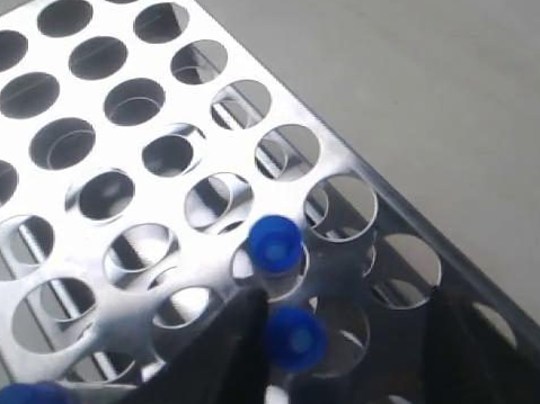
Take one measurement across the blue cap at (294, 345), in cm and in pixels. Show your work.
True size: about 1.2 cm
Edge pixels: (288, 369), (303, 310)
Size in pixels = sqrt((303 - 288)^2 + (369 - 310)^2) = 61 px
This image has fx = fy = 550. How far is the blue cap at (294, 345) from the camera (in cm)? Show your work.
Depth = focal length * true size / size in pixels = 550 * 1.2 / 61 = 10.8 cm
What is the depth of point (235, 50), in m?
0.200
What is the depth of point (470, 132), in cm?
28.5
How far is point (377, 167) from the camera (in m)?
0.275
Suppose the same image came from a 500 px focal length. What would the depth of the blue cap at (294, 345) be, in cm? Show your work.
Depth = focal length * true size / size in pixels = 500 * 1.2 / 61 = 9.8 cm
